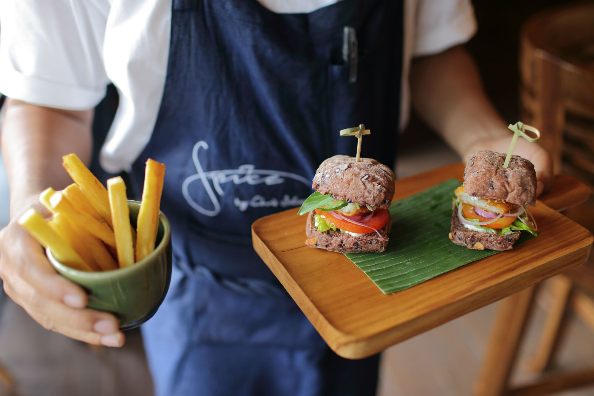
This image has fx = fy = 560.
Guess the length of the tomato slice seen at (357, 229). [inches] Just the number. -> 2.4
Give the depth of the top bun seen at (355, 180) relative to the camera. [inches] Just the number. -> 17.7
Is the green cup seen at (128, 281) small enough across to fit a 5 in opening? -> Yes
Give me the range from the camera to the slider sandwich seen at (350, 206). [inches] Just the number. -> 18.5
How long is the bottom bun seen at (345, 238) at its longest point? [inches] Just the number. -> 2.6
